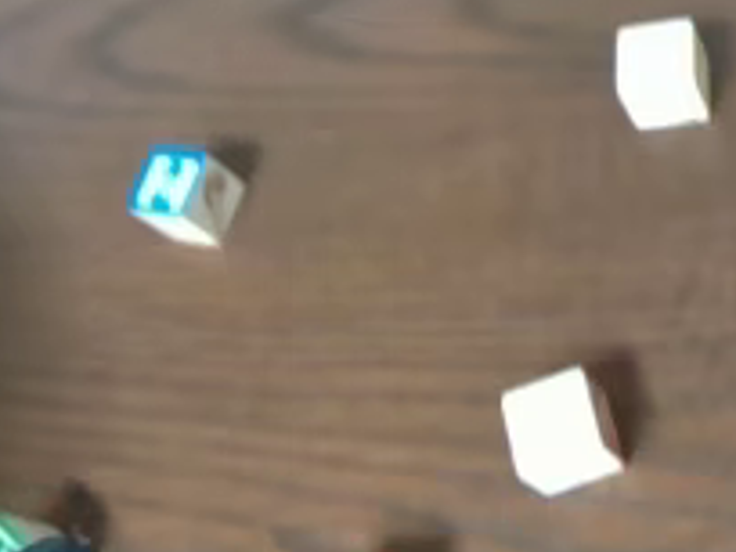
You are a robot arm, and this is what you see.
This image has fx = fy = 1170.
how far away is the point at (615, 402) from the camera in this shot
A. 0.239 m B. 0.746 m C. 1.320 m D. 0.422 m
D
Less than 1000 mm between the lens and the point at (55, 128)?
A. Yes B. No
A
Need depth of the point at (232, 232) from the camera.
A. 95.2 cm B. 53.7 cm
B
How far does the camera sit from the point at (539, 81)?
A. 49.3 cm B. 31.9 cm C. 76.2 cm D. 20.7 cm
A
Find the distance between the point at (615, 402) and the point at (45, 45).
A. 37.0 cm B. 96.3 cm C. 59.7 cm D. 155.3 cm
A
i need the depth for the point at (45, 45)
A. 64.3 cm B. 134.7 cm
A
